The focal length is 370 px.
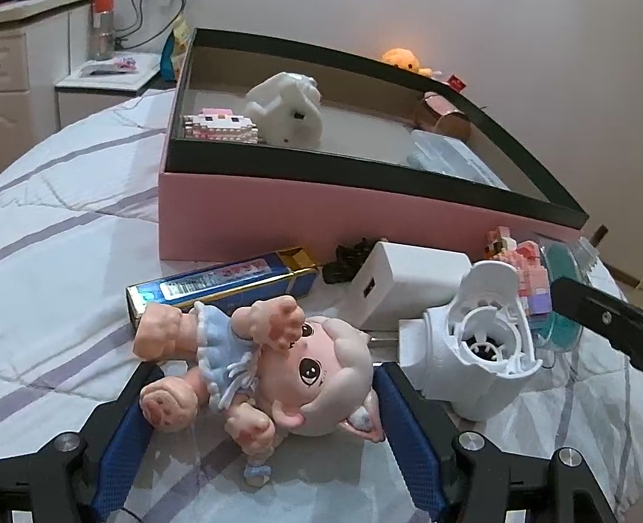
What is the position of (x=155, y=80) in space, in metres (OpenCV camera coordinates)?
(-0.530, -0.613, 1.032)

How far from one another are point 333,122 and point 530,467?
0.986ft

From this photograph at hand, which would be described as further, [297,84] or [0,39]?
[0,39]

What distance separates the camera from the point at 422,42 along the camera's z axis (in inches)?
47.10

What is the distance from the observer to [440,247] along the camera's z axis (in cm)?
19.1

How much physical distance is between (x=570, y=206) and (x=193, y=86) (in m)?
0.331

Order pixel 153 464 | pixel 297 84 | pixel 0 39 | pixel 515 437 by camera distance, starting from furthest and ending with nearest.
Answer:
1. pixel 0 39
2. pixel 297 84
3. pixel 515 437
4. pixel 153 464

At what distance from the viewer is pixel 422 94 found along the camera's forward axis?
1.200 feet

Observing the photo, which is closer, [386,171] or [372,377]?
[372,377]

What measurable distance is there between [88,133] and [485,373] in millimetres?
268

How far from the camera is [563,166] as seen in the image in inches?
62.18

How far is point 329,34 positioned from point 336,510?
140.5 cm

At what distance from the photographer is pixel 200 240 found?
0.151m

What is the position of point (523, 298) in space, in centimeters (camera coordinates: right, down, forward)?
(9.4, 1.6, 15.1)

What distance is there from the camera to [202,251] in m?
0.156

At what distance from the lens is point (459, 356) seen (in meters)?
0.121

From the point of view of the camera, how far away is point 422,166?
0.257m
